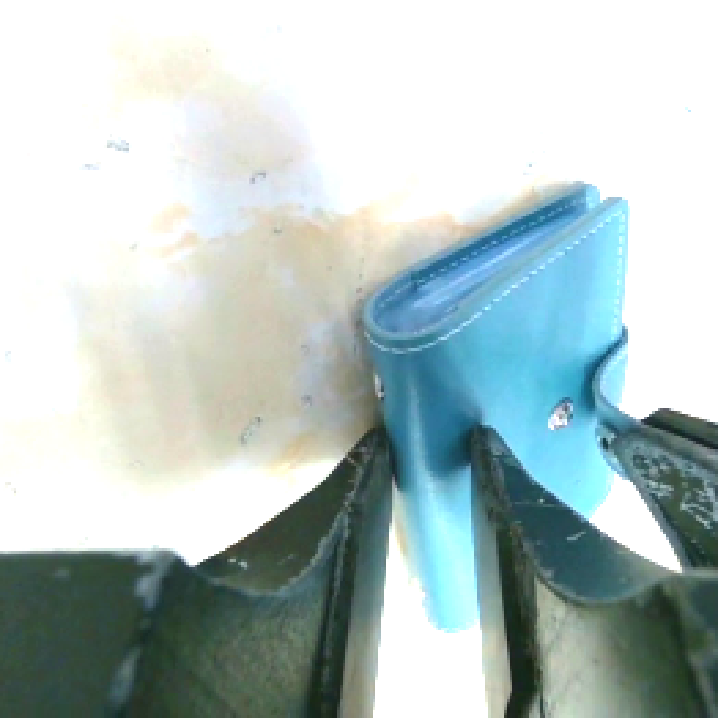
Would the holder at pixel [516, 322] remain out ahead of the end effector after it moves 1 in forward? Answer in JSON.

{"estimate": false}

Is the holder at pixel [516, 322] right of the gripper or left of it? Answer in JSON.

{"estimate": "right"}

